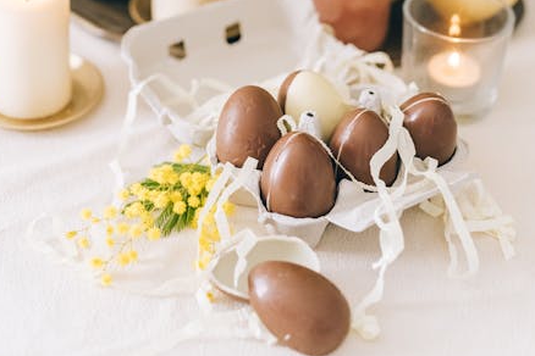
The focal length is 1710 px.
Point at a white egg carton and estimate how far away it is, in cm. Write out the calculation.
Location: (264, 59)
Edges: (142, 24), (454, 188)
Size in pixels = √((454 − 142)² + (188 − 24)²) = 352 px
True size ≈ 24.0 cm
Distance from the camera = focal length × true size / size in pixels = 1710 × 24.0 / 352 = 116.6 cm
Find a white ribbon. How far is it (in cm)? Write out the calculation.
Location: (386, 222)
Edges: (367, 339), (401, 112)
Size in pixels = √((401 − 367)² + (339 − 112)²) = 230 px
True size ≈ 13.2 cm
Distance from the camera = focal length × true size / size in pixels = 1710 × 13.2 / 230 = 98.1 cm
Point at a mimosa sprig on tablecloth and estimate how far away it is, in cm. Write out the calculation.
Location: (149, 216)
Edges: (82, 254), (215, 178)
Size in pixels = √((215 − 82)² + (254 − 178)²) = 153 px
True size ≈ 9.1 cm
Distance from the camera = focal length × true size / size in pixels = 1710 × 9.1 / 153 = 101.7 cm
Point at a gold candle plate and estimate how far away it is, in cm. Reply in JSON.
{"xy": [62, 117], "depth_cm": 111.2}
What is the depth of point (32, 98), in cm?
110.5
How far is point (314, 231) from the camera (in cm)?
99.3
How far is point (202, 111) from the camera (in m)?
1.081
